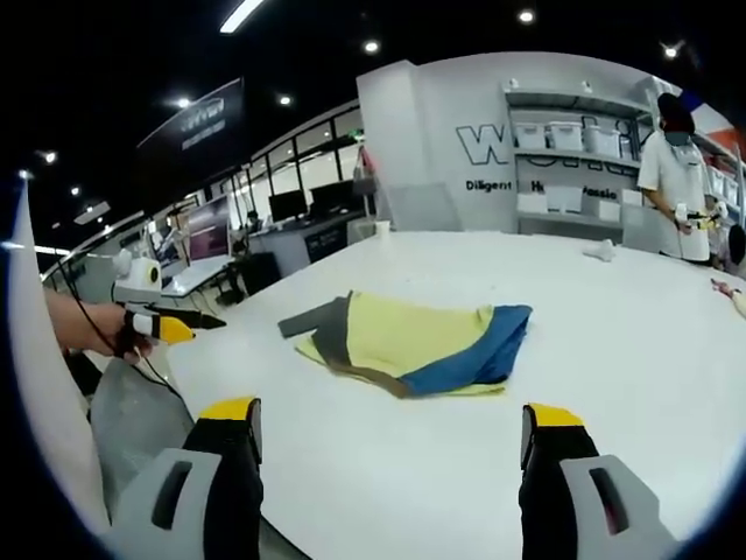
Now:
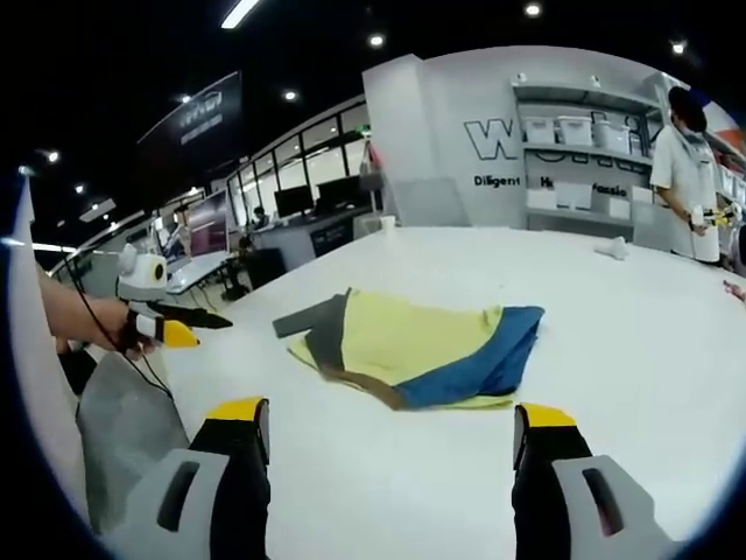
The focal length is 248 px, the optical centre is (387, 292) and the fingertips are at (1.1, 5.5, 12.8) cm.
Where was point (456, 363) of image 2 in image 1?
[453, 356]
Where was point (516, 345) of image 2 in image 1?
[507, 340]
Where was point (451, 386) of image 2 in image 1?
[450, 376]
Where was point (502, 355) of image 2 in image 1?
[495, 348]
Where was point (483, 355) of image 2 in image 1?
[477, 349]
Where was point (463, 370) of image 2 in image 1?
[460, 362]
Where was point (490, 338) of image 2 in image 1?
[483, 334]
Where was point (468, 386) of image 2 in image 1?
[465, 375]
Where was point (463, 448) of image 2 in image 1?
[462, 430]
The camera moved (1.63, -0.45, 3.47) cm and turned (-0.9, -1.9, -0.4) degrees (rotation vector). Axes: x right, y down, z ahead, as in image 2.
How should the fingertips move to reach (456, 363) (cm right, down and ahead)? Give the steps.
Same point in image 1: (453, 356)
Lens distortion: small
Corrected for the turn = (453, 356) rotated by (0.9, 1.9, 0.4) degrees = (461, 353)
Parallax in y = 353 − 363 = -10 px
Pixels from centre = 353 − 292 = 61 px
Depth = (focal length × move down − pixels from centre × move ahead) ÷ parallax = (248 × (-0.45) − 61 × 3.47) ÷ (-10) = (-111.6 − 211.67) ÷ (-10) = -323.27 ÷ (-10) = 32.3 cm
Right of the camera ≈ 9.5 cm
Down from the camera ≈ 9.9 cm
From the fingertips = (right, down, depth) − fingertips = (9.5, 9.9, 32.3) − (1.1, 5.5, 12.8) = (8.4, 4.4, 19.5) cm
If I closed now, would that point be between the fingertips? no
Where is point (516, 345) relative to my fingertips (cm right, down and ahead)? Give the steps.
Same point in image 1: (507, 340)
Lens distortion: too large to triangulate
Depth ≈ 30.9 cm
Right of the camera ≈ 18.2 cm
Down from the camera ≈ 7.6 cm
From the fingertips = (right, down, depth) − fingertips = (18.2, 7.6, 30.9) − (1.1, 5.5, 12.8) = (17.1, 2.1, 18.1) cm
If I closed now, would that point be between the fingertips? no
